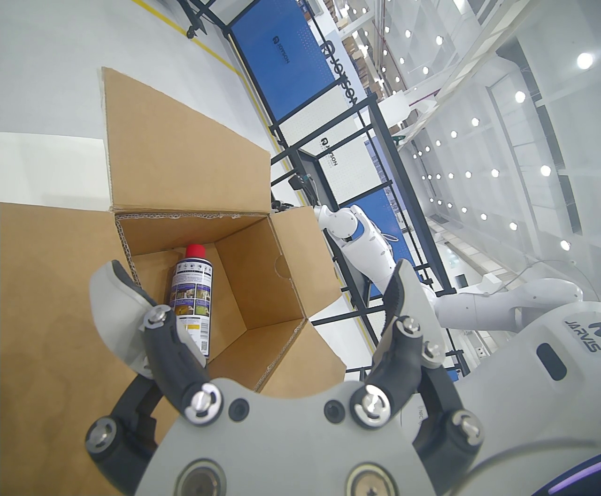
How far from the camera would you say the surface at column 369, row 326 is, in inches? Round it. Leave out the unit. 122
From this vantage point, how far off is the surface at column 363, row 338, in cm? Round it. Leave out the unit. 316
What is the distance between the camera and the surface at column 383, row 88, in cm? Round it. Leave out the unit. 448
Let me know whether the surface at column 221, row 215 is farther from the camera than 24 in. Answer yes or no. No.
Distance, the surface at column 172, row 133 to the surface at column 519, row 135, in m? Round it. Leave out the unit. 5.79
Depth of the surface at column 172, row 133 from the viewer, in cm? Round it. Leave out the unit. 23
